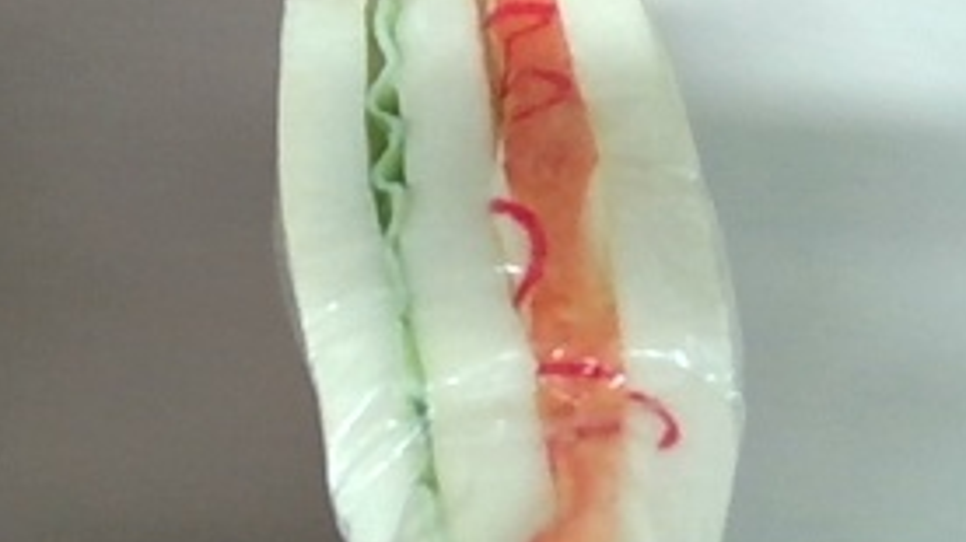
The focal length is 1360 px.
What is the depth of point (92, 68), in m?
0.307
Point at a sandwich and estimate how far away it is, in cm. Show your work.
Pixel: (509, 407)
Edge pixels: (331, 492), (739, 428)
Apparent size = √((739 − 331)² + (492 − 428)²) = 413 px
True size ≈ 4.5 cm
Distance from the camera = focal length × true size / apparent size = 1360 × 4.5 / 413 = 14.8 cm
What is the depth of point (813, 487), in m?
0.326
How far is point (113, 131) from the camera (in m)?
0.310
